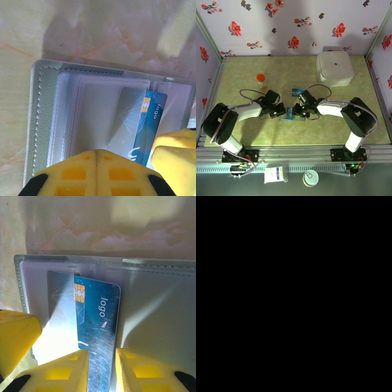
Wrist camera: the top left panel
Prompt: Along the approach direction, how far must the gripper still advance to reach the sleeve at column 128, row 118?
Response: 2.1 centimeters

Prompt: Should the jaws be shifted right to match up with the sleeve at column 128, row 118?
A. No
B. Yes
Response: B

